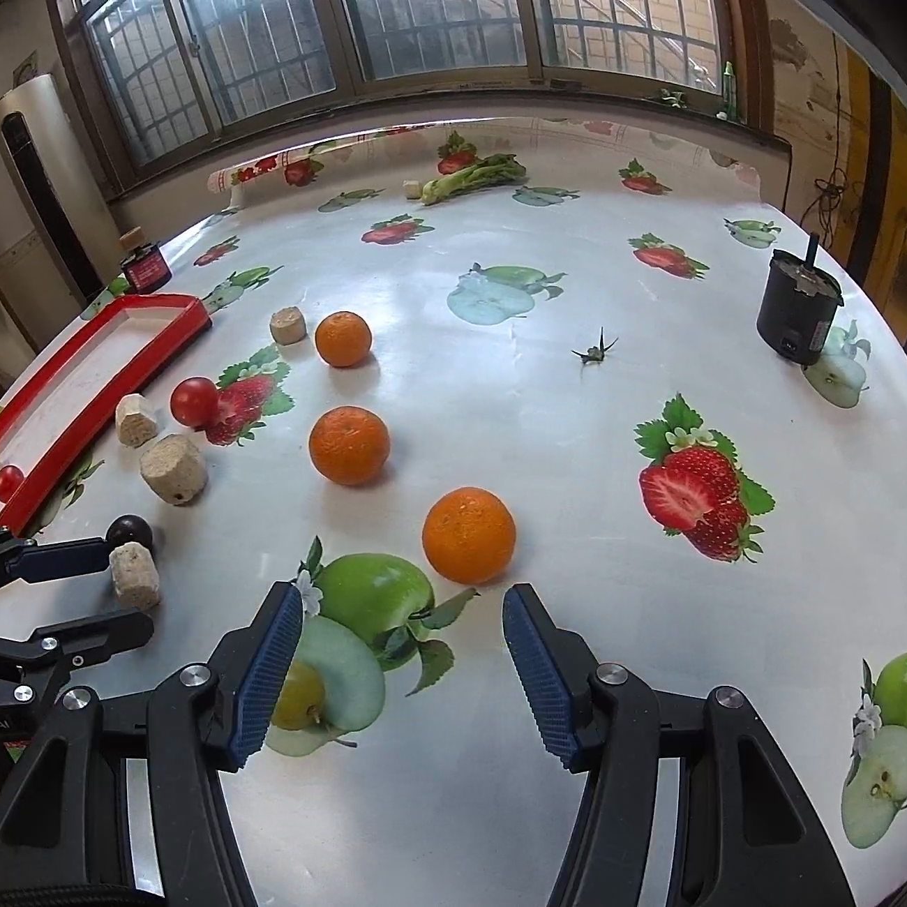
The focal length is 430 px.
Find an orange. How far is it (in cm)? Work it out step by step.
Location: (469, 534)
Edge pixels: (469, 487), (469, 585)
Apparent size = 585 - 487 = 98 px
Physical size ≈ 3.5 cm
Distance from the camera = focal length × physical size / apparent size = 430 × 3.5 / 98 = 15.4 cm
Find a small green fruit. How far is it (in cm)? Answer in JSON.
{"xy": [298, 698], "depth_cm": 12.7}
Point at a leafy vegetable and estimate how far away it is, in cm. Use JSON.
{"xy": [473, 174], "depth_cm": 42.6}
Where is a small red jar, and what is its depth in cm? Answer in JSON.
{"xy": [144, 268], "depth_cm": 43.4}
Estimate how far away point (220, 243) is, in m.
0.515
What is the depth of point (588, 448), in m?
0.188
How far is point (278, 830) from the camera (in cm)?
11.4
